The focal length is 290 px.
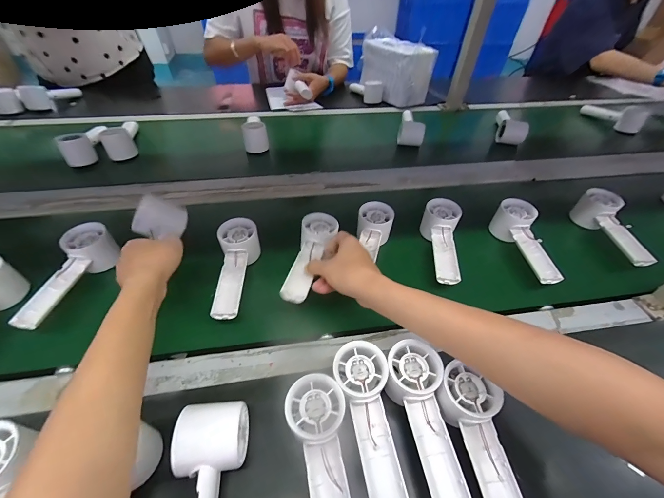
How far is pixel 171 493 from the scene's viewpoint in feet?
0.955

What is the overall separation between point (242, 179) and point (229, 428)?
50.2 cm

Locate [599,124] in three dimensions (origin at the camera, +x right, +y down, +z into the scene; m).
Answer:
(0.803, -0.372, 0.882)

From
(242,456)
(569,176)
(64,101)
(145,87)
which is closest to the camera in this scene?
(242,456)

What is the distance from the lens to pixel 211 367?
0.360m

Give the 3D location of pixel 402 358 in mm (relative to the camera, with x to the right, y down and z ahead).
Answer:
(77, 119, 319)

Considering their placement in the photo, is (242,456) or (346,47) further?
(346,47)

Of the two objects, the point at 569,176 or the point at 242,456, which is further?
the point at 569,176

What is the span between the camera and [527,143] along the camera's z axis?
1183 millimetres

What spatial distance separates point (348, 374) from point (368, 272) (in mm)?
110

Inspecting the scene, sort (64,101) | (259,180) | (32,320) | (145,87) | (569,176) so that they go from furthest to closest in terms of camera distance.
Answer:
(145,87) → (64,101) → (569,176) → (259,180) → (32,320)

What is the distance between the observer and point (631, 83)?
1036 mm

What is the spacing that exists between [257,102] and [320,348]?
1060mm

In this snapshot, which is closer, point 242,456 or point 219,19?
point 242,456

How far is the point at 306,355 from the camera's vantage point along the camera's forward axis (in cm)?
37.0

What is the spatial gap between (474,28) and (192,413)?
3.393 feet

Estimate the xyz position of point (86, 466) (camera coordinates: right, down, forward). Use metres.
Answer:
(-0.151, 0.133, 0.180)

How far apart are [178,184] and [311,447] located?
1.814 ft

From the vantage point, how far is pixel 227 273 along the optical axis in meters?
0.429

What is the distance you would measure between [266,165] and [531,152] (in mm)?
1091

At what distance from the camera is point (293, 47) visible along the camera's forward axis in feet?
2.828

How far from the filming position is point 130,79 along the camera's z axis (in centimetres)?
106.7

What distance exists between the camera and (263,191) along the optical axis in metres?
0.607
